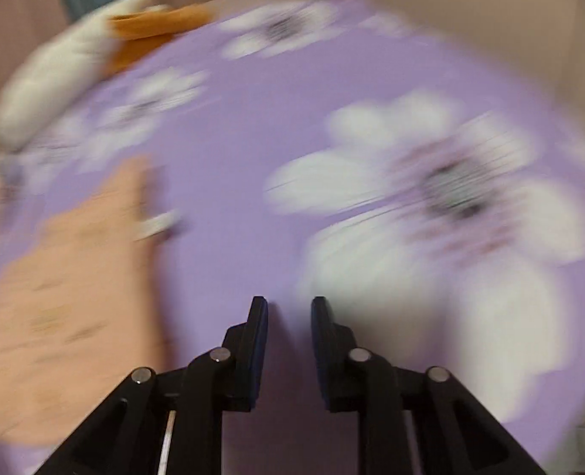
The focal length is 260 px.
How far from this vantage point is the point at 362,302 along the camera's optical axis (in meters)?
0.127

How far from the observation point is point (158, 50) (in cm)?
40.2

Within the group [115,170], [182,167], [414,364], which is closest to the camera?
[414,364]

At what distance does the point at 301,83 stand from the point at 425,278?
269 mm

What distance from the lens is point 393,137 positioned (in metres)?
0.195

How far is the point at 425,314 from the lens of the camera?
0.381 ft

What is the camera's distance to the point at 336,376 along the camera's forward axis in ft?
0.235

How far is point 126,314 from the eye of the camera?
0.458ft

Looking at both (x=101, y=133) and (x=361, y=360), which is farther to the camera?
(x=101, y=133)

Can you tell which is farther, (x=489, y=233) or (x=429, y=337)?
(x=489, y=233)

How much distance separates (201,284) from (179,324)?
0.093 feet

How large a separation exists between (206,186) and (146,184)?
2.51 inches

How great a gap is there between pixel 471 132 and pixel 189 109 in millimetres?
331

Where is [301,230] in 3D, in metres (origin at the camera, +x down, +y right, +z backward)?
(-0.004, 0.005, -0.159)

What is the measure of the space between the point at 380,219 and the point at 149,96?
18.79 inches

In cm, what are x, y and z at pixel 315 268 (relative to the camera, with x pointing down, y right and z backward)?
(1.7, 1.3, -14.3)

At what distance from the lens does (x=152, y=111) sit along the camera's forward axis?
0.334 m

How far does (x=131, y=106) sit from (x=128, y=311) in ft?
1.454

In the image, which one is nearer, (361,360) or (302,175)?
(361,360)

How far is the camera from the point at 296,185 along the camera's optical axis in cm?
18.2

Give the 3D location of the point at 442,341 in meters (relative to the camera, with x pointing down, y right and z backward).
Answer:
(0.051, 0.074, -0.106)

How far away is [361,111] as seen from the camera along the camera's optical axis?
0.734 ft

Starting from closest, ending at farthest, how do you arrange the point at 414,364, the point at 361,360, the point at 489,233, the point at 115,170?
the point at 361,360 < the point at 414,364 < the point at 489,233 < the point at 115,170
